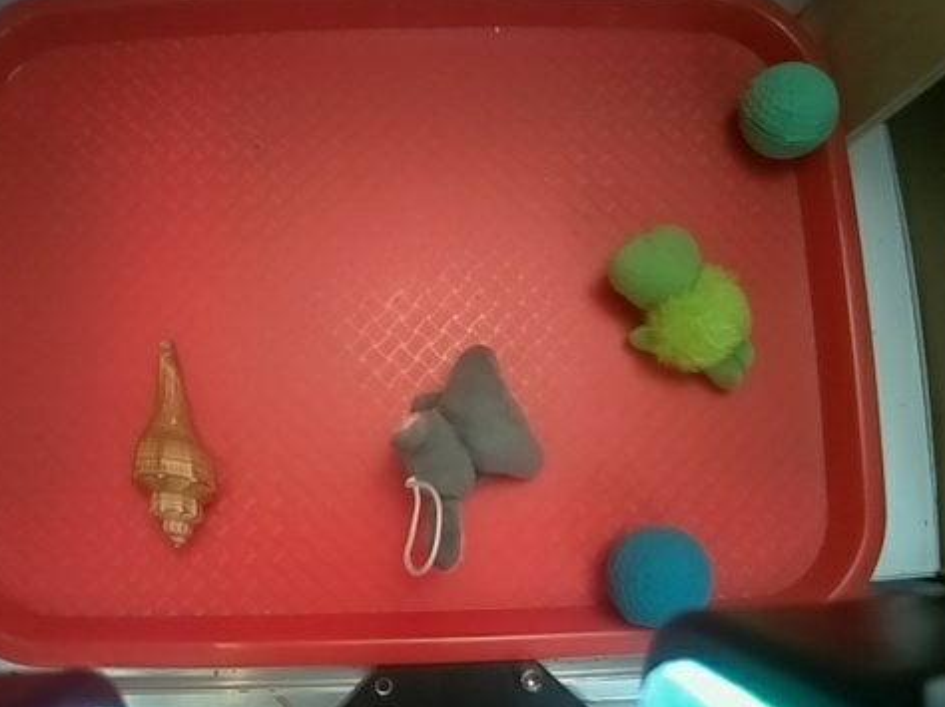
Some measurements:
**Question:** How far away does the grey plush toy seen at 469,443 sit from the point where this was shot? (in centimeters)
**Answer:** 26.1

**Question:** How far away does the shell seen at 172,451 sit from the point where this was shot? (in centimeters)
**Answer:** 26.9

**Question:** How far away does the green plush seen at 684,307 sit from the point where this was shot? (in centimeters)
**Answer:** 27.1

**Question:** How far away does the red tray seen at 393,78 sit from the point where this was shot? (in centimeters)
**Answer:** 30.3

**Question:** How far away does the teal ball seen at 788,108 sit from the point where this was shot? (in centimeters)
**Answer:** 27.9

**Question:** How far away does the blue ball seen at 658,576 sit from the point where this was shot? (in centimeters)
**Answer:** 26.1

